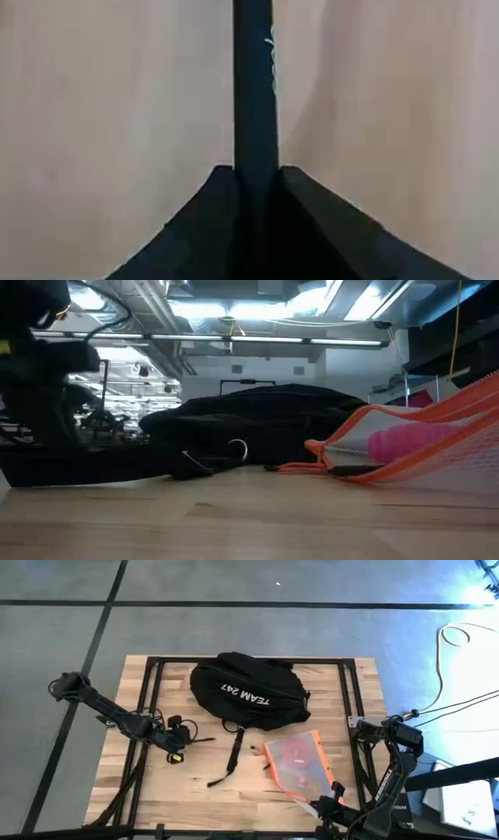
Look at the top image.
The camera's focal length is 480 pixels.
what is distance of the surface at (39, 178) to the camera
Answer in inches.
Approximately 4.9in.
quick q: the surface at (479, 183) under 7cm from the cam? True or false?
false
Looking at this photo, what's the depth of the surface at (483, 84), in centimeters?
Looks like 13.1cm.
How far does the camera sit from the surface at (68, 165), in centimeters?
I'd estimate 12.4cm.
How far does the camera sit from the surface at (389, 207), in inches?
Somewhere near 4.9in.
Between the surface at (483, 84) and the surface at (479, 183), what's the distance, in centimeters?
2.6cm
